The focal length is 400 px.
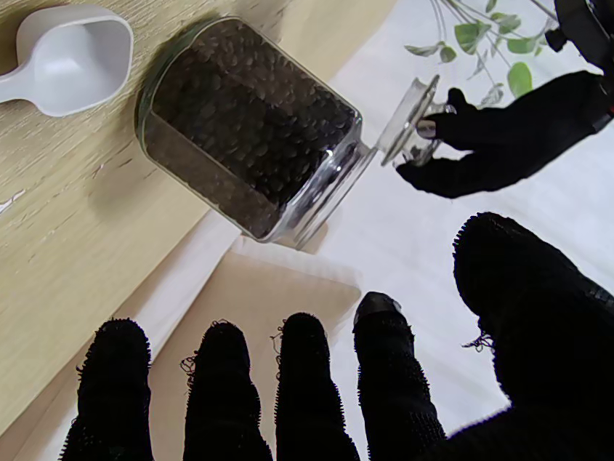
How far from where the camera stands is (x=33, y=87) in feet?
0.484

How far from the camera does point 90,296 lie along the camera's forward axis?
1.372ft

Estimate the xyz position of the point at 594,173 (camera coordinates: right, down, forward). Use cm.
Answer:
(65.9, -13.1, 89.7)

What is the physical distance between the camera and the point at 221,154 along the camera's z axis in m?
0.243

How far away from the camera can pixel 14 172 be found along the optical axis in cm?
19.8

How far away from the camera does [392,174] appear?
29.37 inches

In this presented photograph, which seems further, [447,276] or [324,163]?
[447,276]

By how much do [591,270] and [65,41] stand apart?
0.923m

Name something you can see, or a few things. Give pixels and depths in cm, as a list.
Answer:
- white scoop [65, 54]: 15.7 cm

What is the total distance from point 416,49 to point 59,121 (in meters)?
0.894

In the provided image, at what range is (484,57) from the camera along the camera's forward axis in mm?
958

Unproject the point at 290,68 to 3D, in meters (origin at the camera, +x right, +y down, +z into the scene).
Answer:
(-0.011, -0.104, 0.254)

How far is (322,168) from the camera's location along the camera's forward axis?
243 mm

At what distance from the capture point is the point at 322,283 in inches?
24.47

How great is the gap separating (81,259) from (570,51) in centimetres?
120.8

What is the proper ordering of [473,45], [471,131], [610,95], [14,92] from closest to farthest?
[14,92] → [610,95] → [471,131] → [473,45]

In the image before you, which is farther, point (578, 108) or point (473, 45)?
point (473, 45)

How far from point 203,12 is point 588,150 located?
3.265 ft
